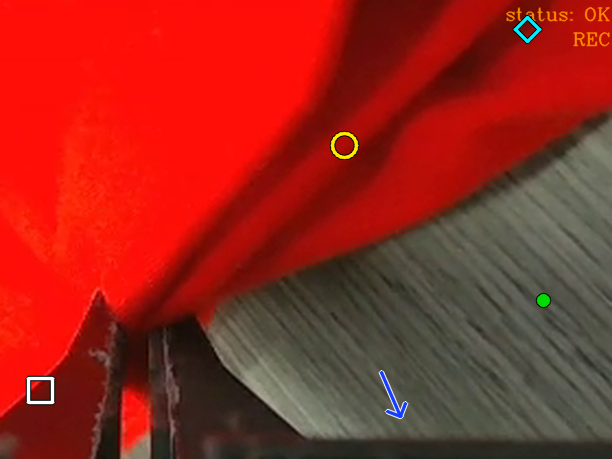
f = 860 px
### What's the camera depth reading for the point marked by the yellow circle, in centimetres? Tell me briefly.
Close to 10.7 cm.

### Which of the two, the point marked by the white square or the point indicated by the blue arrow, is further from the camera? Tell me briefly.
The point indicated by the blue arrow lies farther out.

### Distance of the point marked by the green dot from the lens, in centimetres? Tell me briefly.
It's 11.9 cm away.

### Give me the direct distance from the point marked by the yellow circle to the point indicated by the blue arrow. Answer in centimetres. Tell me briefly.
approx 5.1 cm

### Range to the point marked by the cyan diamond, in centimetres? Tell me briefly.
Close to 9.9 cm.

